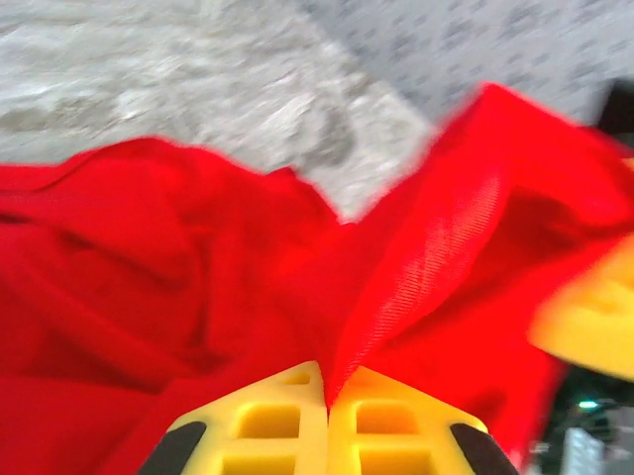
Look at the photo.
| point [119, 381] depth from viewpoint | 0.231 m. |
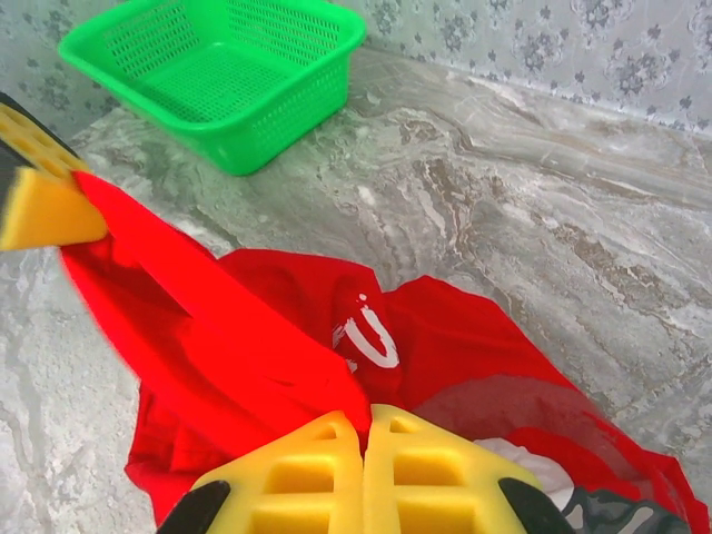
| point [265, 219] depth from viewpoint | 0.467 m. |
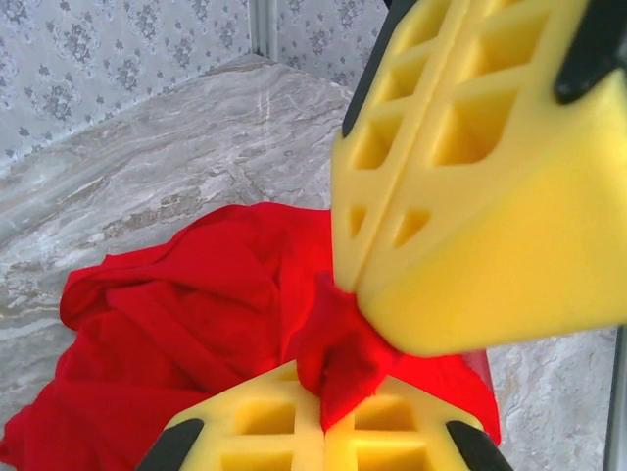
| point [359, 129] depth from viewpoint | 0.073 m. |
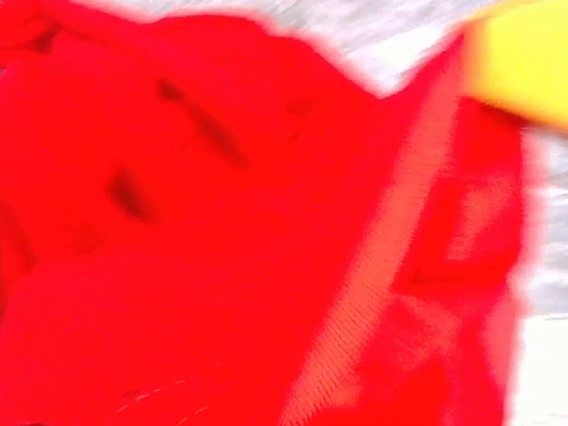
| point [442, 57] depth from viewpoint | 0.127 m. |
